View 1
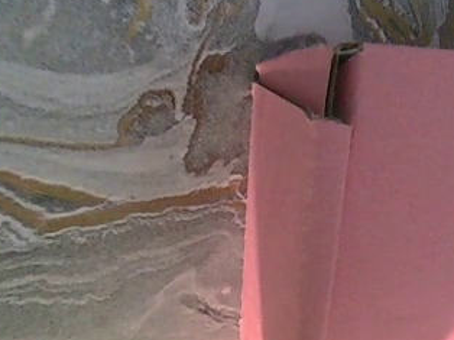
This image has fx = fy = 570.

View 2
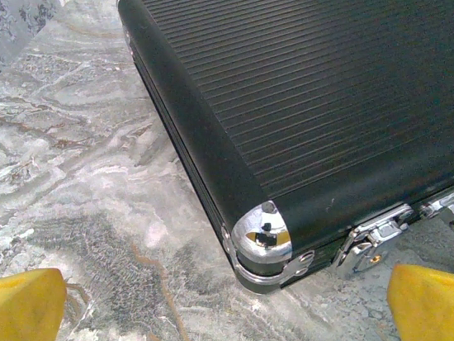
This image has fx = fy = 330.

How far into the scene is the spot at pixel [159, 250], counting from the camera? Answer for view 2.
Seen from the camera, the spot at pixel [159, 250] lies at a depth of 16.8 centimeters.

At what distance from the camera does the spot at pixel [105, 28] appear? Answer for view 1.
The camera depth at the spot at pixel [105, 28] is 7.8 centimeters.

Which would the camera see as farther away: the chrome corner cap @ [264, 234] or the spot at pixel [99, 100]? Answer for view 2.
Of the pair the chrome corner cap @ [264, 234] and the spot at pixel [99, 100], the one farther out is the spot at pixel [99, 100].

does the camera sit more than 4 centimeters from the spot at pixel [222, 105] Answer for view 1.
yes

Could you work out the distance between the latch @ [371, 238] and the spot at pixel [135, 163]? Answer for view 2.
Measured in 3D, the distance from the latch @ [371, 238] to the spot at pixel [135, 163] is 14.3 centimeters.

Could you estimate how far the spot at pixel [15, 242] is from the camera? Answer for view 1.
Measured from the camera, the spot at pixel [15, 242] is 7.8 centimeters away.

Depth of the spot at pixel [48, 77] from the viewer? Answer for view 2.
The estimated depth of the spot at pixel [48, 77] from the camera is 26.8 centimeters.

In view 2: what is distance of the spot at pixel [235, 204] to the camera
Looking through the camera, the spot at pixel [235, 204] is about 11.1 centimeters away.

